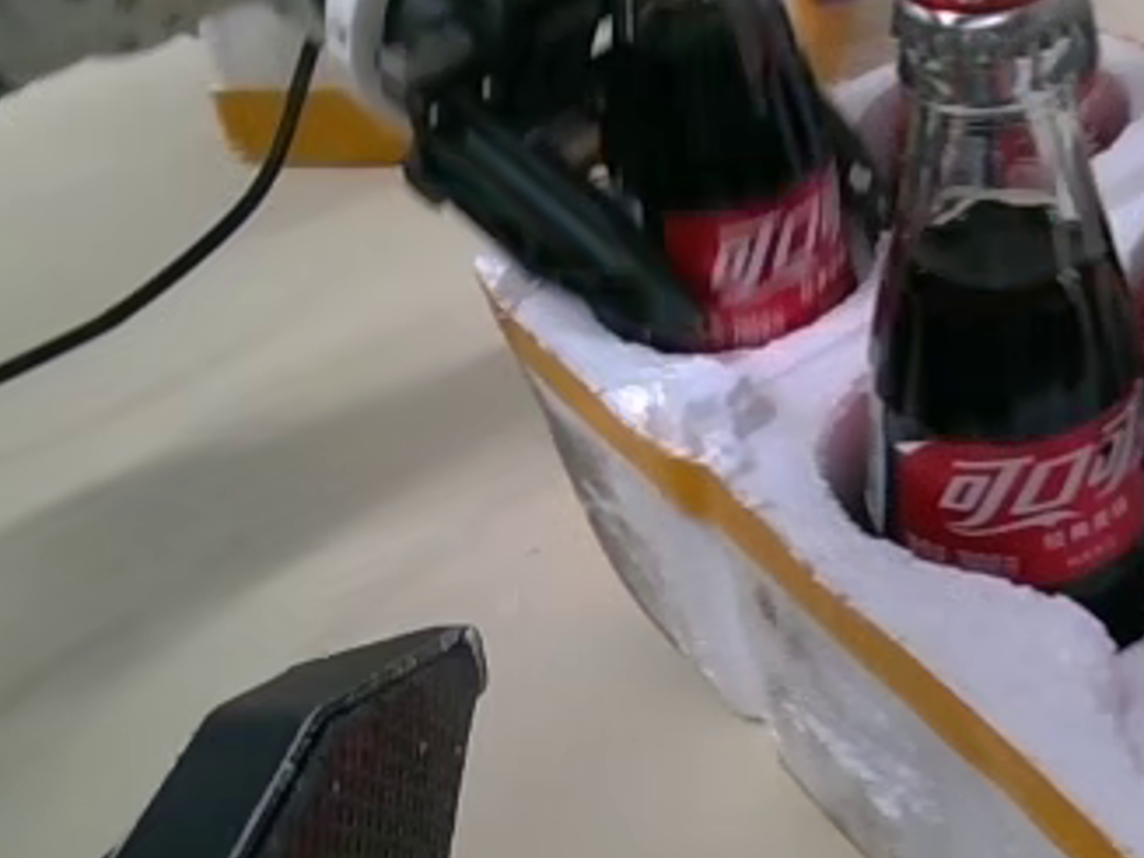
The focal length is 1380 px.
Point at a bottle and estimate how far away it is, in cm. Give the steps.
Location: (1005, 341)
Edge pixels: (877, 320), (1123, 282)
Size in the image = √((1123 - 877)² + (320 - 282)²) = 249 px
Real size ≈ 4.0 cm
Depth = focal length × real size / size in the image = 1380 × 4.0 / 249 = 22.2 cm
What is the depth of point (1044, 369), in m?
0.22
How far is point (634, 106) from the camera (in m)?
0.27
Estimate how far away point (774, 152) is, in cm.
27.0
